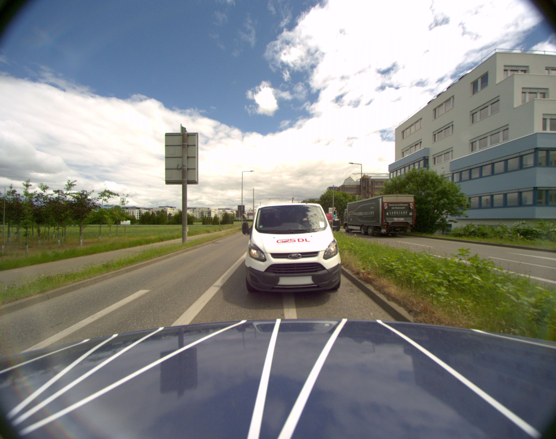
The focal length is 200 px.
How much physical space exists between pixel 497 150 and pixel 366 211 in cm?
1749

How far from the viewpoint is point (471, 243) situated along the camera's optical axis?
11.7m

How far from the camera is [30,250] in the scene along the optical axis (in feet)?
54.0

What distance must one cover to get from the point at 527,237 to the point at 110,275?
80.7 ft

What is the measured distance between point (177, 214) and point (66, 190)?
179 ft

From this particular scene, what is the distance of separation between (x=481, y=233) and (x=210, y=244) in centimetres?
2295

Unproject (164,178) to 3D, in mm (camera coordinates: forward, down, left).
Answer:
(12960, -2884, 7627)

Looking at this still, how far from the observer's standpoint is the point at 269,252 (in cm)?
353

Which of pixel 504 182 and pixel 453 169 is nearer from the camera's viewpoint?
pixel 504 182

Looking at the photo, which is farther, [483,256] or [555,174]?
[555,174]

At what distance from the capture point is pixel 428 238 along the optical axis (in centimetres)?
1499

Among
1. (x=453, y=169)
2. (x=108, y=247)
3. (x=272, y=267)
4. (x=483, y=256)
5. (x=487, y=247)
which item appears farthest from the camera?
(x=453, y=169)

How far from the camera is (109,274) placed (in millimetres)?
5832

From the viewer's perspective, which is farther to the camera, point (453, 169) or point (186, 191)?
point (453, 169)

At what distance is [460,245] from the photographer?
38.4 ft

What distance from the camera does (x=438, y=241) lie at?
44.4 feet

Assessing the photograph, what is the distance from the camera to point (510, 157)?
20.2 m

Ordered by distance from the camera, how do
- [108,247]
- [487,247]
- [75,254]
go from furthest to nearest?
1. [108,247]
2. [75,254]
3. [487,247]

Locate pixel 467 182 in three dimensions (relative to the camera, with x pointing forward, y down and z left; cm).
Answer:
(2472, -499, -2385)

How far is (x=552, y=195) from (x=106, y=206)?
4764cm

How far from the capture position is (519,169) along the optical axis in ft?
63.9

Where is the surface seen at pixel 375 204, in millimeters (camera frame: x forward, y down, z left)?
(16441, -1430, -8120)

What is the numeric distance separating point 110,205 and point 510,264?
28.5 meters
